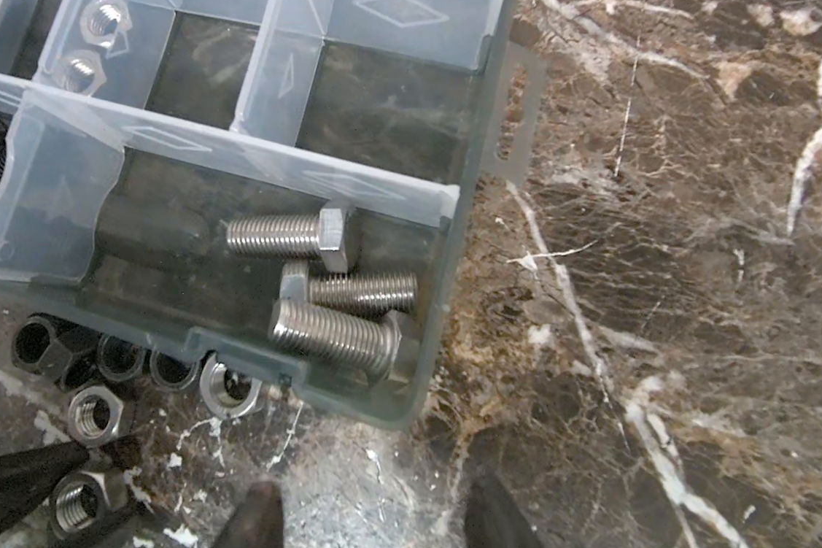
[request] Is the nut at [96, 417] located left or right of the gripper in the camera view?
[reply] Left
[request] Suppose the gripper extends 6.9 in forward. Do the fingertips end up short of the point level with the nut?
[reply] No
